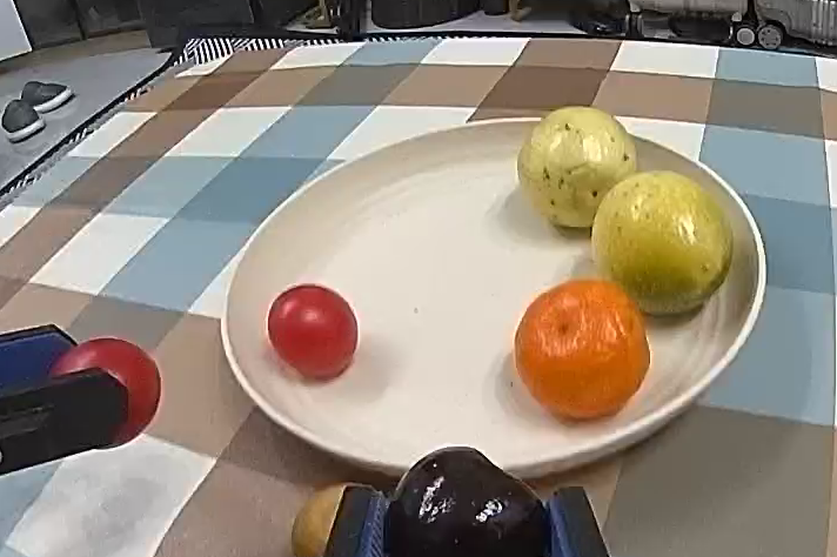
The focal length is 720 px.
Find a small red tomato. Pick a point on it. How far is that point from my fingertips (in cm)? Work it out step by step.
Where the fingertips would meet: pixel (468, 534), depth ≈ 12.9 cm
Small red tomato: pixel (314, 330), depth ≈ 26.1 cm
Forward = object depth - fingertip depth = 26.1 - 12.9 = 13.2 cm
Right of the fingertips ≈ -5.5 cm
Down from the fingertips ≈ -3.8 cm
Distance = √(forward² + right² + down²) = √(13.2² + (-5.5)² + (-3.8)²) = 14.8 cm
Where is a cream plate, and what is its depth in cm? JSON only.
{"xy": [406, 252], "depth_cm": 33.1}
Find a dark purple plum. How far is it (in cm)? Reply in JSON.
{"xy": [461, 539], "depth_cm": 11.9}
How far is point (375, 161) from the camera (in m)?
0.354
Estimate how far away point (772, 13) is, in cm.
153.8
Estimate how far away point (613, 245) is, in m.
0.258
